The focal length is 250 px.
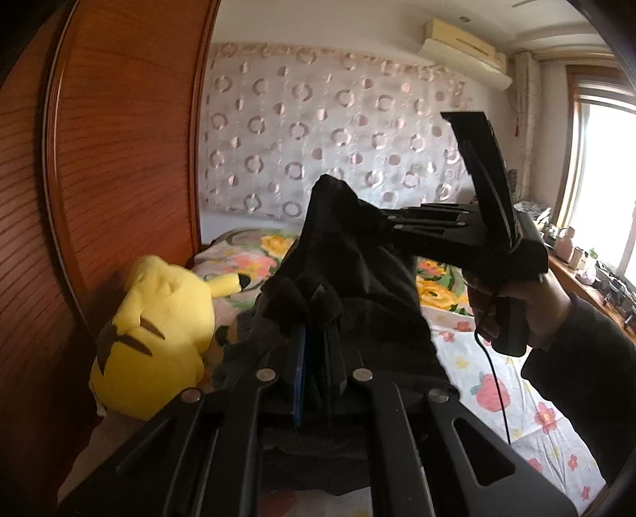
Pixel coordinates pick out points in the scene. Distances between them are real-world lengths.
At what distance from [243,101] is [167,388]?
6.170 ft

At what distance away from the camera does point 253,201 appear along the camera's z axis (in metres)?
1.890

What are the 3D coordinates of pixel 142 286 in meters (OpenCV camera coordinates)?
(-0.328, 0.041, 0.376)

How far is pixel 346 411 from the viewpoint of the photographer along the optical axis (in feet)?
0.212

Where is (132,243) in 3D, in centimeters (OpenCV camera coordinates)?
(-53.1, -6.1, 56.1)

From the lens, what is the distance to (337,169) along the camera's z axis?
1789mm

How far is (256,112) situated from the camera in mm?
1539

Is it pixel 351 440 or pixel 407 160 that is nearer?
pixel 351 440

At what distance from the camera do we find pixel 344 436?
0.114 m

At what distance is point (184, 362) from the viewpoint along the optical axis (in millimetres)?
376

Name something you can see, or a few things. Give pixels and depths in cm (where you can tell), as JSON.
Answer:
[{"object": "circle-patterned curtain", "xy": [338, 139], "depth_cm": 167.5}, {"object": "black pants", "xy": [358, 278], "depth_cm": 20.0}, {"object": "air conditioner", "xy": [465, 60]}, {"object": "yellow plush toy", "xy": [159, 338], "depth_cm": 35.8}, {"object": "thin black cable", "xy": [497, 382]}]

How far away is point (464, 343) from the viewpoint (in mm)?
343

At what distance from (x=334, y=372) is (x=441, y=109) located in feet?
7.121

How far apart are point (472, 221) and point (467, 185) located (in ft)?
7.102

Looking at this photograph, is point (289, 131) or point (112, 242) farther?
point (289, 131)

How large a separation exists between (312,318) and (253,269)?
0.856 m

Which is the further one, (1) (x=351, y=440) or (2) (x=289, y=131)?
(2) (x=289, y=131)

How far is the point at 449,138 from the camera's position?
1.604 m
